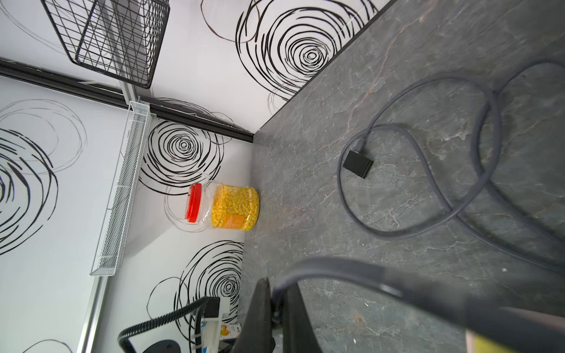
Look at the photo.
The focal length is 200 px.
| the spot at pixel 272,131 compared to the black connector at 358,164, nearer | black connector at 358,164 |
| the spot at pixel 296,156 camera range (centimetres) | 48.1 |
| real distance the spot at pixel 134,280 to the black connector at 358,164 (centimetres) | 69.2 |
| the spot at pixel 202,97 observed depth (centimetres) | 66.4 |
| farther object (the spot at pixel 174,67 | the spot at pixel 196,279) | spot at pixel 196,279 |
